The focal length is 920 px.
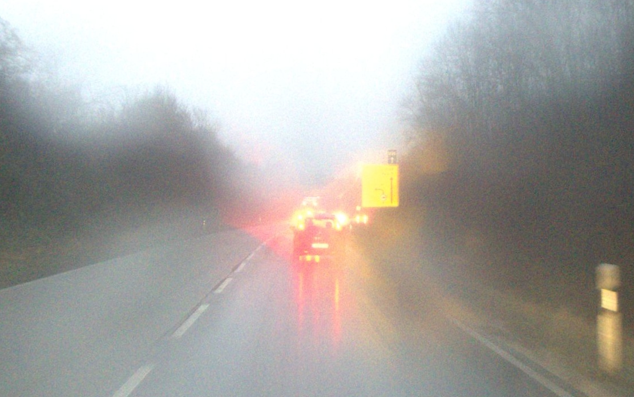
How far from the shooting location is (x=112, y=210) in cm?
4660

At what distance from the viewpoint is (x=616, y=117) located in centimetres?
2187

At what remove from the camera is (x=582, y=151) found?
2233 cm

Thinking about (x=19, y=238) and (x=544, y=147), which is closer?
(x=19, y=238)

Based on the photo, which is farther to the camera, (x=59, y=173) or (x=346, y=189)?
(x=346, y=189)

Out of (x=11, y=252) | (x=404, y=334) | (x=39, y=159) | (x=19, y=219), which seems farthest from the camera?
(x=404, y=334)

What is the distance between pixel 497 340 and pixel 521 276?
19.6m

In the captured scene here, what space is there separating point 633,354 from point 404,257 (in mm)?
47065

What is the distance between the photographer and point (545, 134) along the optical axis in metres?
36.0

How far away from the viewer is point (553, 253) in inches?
1116

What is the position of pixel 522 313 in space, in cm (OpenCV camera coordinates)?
(316, 168, 1414)

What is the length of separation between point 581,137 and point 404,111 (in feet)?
114

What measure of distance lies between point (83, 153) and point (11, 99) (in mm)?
12377

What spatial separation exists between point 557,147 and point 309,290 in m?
13.3

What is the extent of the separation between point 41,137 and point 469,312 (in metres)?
27.6

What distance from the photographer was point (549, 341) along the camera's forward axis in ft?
38.2

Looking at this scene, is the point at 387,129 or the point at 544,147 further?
the point at 387,129

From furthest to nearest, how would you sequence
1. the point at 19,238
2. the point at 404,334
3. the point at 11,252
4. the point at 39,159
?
the point at 404,334, the point at 39,159, the point at 19,238, the point at 11,252

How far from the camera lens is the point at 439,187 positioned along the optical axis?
5739cm

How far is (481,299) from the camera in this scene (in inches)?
643

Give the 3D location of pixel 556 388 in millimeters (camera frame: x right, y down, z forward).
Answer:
(2124, 1605, 8149)

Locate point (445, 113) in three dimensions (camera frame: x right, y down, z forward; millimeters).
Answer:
(7992, -5006, 57125)

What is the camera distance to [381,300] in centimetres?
5754
